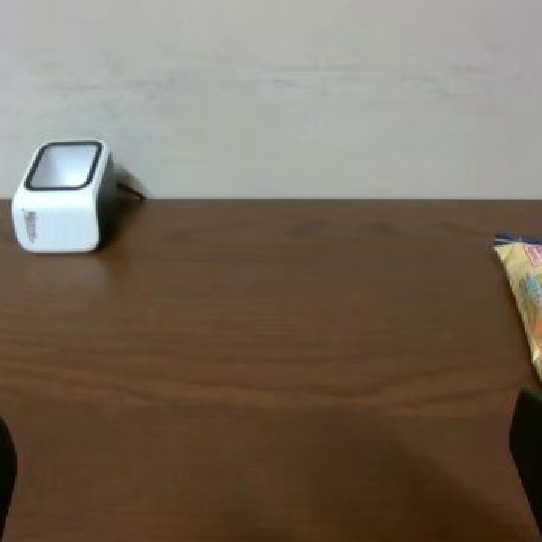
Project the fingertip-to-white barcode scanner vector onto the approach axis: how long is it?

around 39.5 cm

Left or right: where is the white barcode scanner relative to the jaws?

left

